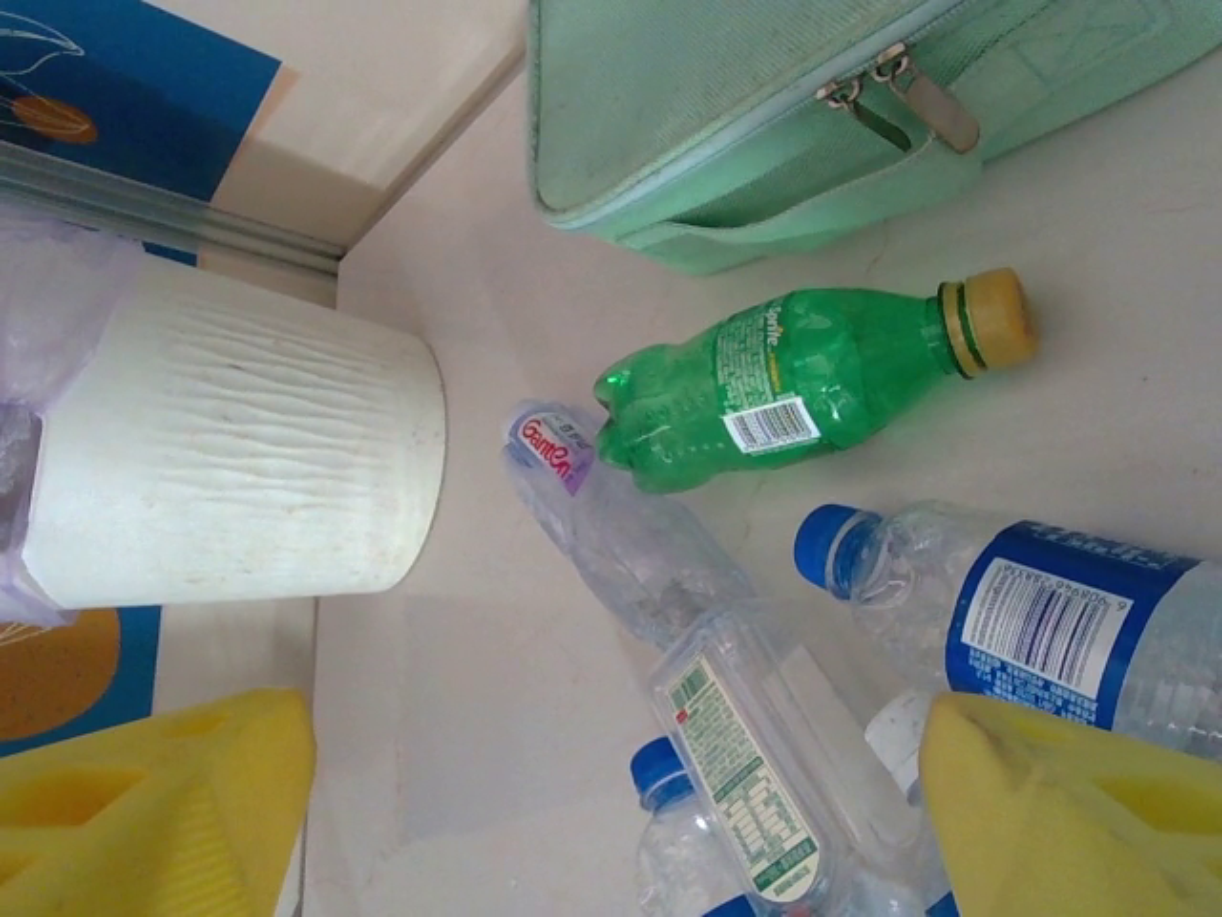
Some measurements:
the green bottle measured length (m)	0.16
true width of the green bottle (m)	0.05
